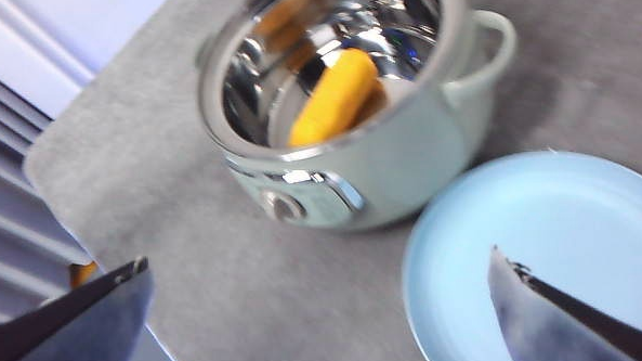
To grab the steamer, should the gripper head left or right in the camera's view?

Right

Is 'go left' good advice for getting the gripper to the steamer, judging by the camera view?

No

